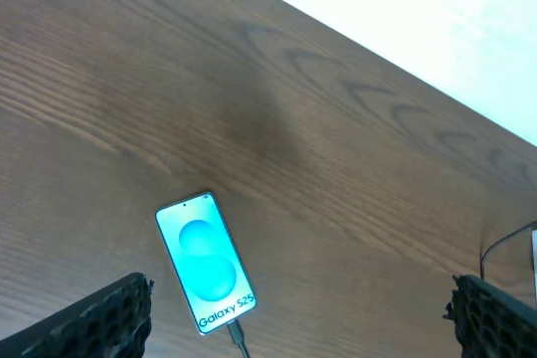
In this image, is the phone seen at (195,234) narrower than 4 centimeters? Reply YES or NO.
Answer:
NO
